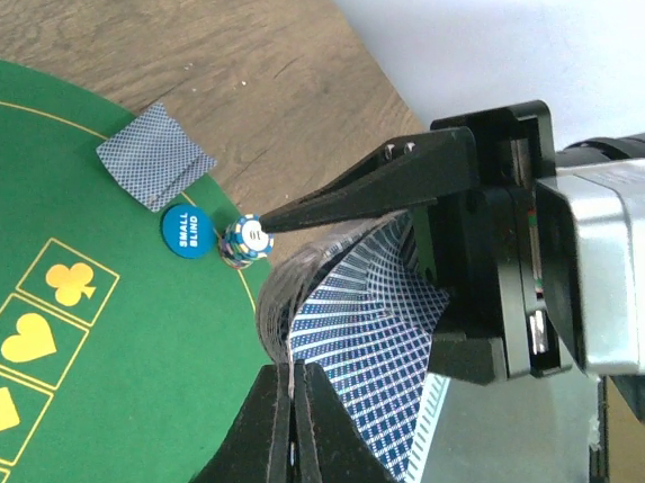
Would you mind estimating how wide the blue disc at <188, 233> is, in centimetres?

4.7 cm

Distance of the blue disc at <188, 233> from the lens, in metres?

0.380 m

